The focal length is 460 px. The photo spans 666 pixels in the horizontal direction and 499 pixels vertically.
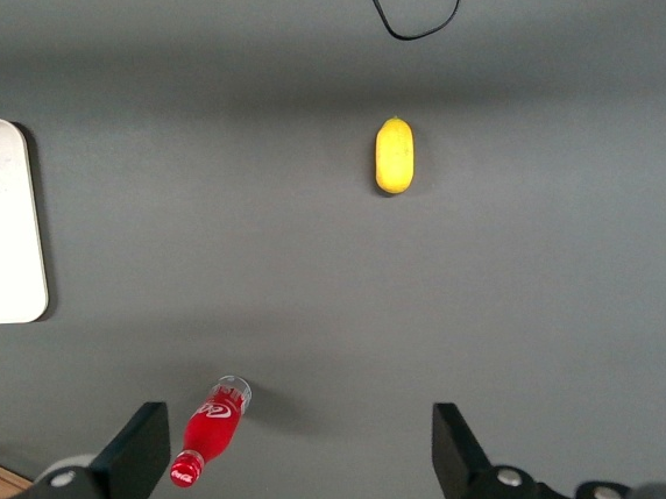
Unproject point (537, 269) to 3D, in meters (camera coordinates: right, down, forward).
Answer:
(0.253, 0.025, 0.578)

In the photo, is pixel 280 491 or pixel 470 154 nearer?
pixel 470 154

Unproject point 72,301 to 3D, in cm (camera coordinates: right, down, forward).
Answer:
(-33.6, 6.8, 59.3)

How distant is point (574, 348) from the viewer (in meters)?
0.593

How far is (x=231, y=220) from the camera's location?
57.6cm

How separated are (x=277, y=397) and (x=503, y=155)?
1.366 feet

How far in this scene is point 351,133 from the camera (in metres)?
0.561

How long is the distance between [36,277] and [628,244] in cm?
73.8

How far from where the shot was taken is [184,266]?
0.584m

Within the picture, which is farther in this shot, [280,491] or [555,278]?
[280,491]

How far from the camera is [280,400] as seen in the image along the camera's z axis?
0.603 metres

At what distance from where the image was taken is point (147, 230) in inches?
22.79

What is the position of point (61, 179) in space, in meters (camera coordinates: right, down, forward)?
(-0.339, -0.087, 0.575)

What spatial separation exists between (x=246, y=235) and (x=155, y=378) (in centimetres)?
22.9

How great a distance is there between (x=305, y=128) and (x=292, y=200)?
3.50 inches

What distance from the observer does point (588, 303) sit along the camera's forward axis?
0.585 metres

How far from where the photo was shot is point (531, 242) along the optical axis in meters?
0.573

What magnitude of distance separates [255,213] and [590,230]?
411mm

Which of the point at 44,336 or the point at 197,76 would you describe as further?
the point at 44,336

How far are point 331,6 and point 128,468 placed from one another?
21.51 inches

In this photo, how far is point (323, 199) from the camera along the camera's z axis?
571mm
